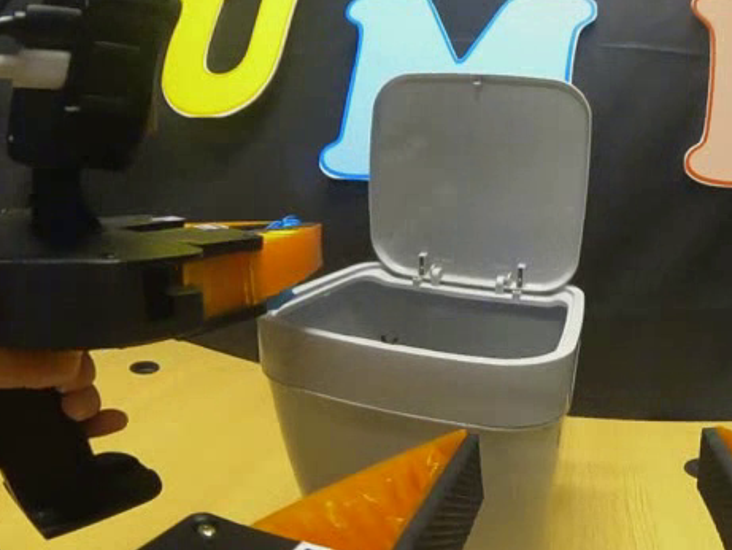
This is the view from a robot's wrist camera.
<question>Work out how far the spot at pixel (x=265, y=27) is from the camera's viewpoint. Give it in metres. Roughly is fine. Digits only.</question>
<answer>0.70</answer>
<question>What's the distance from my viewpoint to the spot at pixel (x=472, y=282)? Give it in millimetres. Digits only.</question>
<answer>443</answer>
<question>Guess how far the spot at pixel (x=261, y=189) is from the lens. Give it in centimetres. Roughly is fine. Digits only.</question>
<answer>75</answer>
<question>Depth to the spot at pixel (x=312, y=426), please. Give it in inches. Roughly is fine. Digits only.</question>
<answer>12</answer>
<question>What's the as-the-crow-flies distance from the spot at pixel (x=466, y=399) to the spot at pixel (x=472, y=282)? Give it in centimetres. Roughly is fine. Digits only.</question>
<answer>20</answer>
